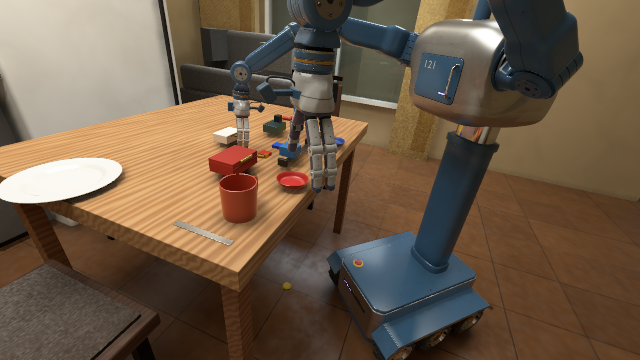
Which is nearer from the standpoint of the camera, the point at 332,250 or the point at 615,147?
the point at 332,250

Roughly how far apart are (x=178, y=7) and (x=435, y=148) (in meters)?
3.43

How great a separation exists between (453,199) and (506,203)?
68.83 inches

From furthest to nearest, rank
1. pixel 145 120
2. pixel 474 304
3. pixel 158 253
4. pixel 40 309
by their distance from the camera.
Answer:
pixel 145 120 → pixel 474 304 → pixel 40 309 → pixel 158 253

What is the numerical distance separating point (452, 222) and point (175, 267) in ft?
4.55

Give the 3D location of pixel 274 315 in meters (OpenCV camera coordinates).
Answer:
(-0.212, 0.631, 1.253)

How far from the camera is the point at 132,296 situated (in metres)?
1.27

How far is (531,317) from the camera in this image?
136.8 cm

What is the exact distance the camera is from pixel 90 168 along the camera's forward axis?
82.0cm

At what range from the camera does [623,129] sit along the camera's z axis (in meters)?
2.44

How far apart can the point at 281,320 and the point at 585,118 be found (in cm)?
317.7

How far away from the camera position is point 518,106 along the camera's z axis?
748 millimetres

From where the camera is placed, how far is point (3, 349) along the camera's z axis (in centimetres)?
62.4

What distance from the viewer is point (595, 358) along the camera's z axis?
121.0cm

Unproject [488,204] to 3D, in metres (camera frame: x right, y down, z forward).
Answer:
(1.457, 0.212, 2.328)

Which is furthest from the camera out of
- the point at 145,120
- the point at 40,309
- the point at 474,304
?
the point at 145,120

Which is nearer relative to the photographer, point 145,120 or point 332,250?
point 145,120

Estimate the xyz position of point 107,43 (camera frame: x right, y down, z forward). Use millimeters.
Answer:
(-1225, -787, 1552)

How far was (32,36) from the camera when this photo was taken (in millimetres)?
1258

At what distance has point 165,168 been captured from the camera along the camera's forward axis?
0.87 metres

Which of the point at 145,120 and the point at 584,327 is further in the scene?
the point at 584,327

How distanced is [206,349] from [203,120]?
3.334ft

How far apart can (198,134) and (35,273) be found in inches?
26.67
